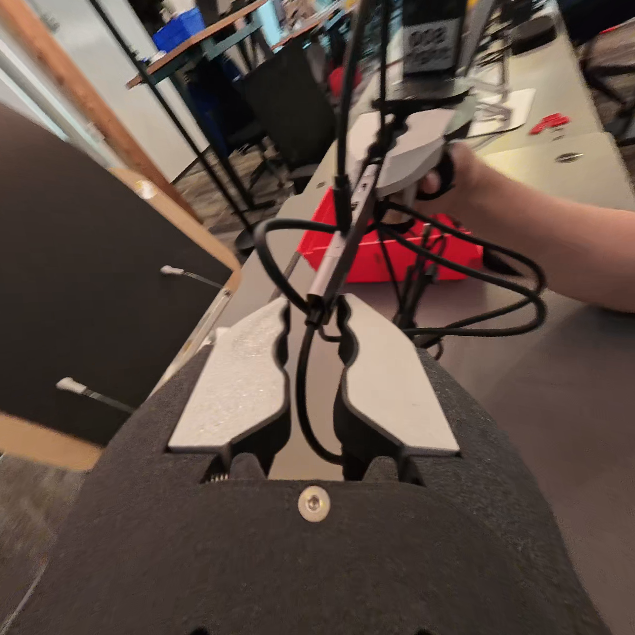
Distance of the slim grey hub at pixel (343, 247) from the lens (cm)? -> About 12.3 centimeters.
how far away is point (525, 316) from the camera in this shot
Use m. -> About 0.370 meters.
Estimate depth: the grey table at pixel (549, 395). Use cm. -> About 30.2 centimeters.
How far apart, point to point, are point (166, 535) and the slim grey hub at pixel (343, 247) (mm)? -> About 111 millimeters.
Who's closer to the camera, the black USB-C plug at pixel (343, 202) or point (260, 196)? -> The black USB-C plug at pixel (343, 202).
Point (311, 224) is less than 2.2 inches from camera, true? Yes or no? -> No.
